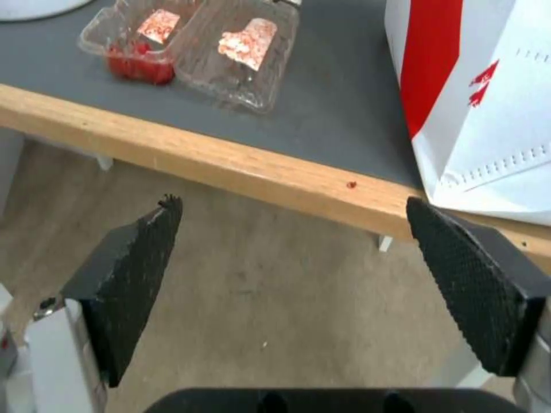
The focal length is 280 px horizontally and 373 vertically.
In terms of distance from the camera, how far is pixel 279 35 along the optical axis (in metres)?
0.378

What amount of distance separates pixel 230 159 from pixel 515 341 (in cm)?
21.4

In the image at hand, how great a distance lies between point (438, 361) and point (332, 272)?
42.8cm

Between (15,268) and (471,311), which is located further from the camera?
(15,268)

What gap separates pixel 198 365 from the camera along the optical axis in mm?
906

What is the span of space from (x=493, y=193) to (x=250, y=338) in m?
0.863

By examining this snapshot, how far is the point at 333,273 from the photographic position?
110.5 cm

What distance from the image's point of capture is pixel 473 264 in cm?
8.6

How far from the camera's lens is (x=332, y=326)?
39.41 inches

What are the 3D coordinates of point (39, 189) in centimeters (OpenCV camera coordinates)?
(-105.9, -5.1, 123.8)

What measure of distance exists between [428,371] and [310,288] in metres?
0.451

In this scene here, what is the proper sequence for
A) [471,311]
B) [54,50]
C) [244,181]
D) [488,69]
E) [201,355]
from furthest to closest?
1. [201,355]
2. [54,50]
3. [244,181]
4. [488,69]
5. [471,311]

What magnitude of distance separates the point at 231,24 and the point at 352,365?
2.878 ft

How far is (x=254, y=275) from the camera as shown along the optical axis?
42.33 inches

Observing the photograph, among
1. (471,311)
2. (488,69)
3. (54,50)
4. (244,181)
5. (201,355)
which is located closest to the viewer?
(471,311)

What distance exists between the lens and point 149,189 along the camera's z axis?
1.266 m

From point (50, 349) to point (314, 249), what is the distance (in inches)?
43.86

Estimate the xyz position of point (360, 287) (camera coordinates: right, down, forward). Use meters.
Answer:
(0.326, 0.240, 1.087)

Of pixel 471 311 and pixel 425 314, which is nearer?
pixel 471 311

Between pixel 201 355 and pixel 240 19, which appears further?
pixel 201 355

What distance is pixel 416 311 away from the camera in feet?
3.467

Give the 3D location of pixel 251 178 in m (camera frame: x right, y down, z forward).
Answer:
(-0.022, -0.017, 0.245)

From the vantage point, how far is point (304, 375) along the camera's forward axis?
3.003ft
